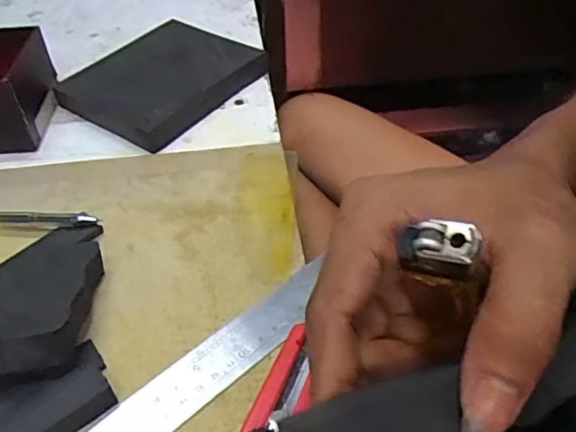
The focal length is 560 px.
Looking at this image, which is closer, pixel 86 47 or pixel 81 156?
pixel 81 156

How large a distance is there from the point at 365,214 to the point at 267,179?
0.714 feet

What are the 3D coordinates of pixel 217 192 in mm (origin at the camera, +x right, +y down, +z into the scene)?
(-50, -17, 394)

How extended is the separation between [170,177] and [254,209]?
7.4cm

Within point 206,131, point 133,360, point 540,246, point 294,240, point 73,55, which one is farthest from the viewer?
point 73,55

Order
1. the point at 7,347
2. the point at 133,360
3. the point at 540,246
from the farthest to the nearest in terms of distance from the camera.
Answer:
the point at 133,360, the point at 7,347, the point at 540,246

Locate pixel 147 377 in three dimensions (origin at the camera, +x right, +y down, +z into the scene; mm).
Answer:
(-73, 83, 290)

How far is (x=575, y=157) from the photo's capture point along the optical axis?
0.240 metres

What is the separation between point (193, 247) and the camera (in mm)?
355

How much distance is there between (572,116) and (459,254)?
148 millimetres

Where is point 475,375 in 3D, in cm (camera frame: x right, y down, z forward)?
(5.2, 4.4, 15.5)

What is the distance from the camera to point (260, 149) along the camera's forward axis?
0.423 m

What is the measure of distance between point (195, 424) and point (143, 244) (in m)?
0.132

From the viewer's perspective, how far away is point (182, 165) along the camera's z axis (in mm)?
414

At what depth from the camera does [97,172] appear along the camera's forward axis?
415 millimetres

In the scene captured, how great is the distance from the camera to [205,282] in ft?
1.094

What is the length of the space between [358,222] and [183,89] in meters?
0.322

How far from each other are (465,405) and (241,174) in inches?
10.85

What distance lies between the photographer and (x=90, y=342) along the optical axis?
0.303m

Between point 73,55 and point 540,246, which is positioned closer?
point 540,246

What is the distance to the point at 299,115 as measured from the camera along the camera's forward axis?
1.743 feet

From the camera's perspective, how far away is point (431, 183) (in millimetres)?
193
